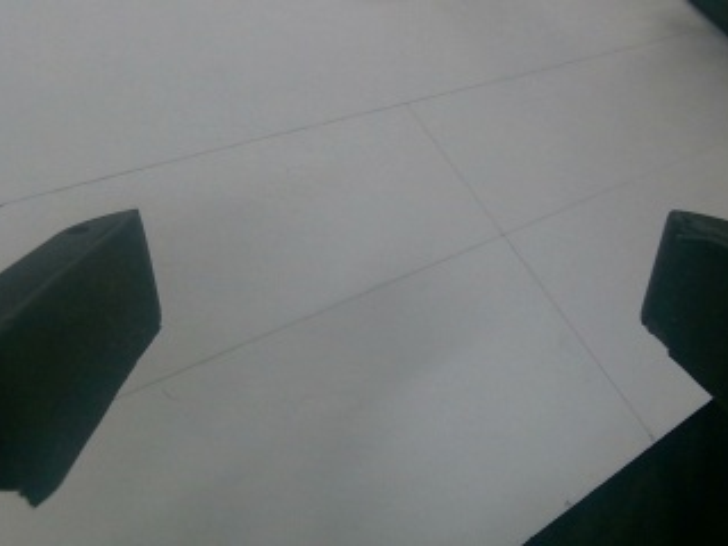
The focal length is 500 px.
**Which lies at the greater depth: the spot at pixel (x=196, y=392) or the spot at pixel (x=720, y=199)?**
Farther: the spot at pixel (x=720, y=199)

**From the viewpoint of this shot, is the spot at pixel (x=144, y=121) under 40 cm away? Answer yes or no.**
Yes.

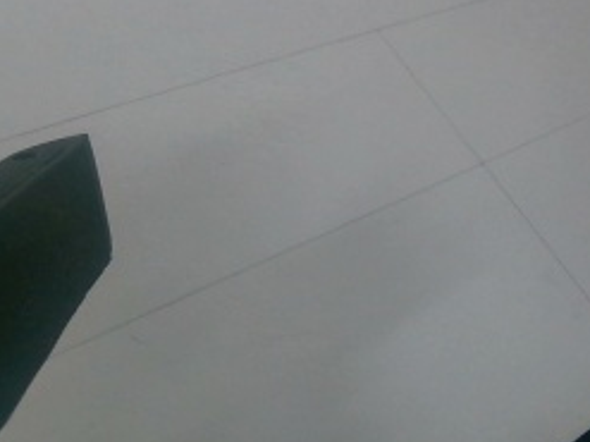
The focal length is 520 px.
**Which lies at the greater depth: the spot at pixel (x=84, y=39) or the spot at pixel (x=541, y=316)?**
Farther: the spot at pixel (x=84, y=39)

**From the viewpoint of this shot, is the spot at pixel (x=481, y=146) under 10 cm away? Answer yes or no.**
No.

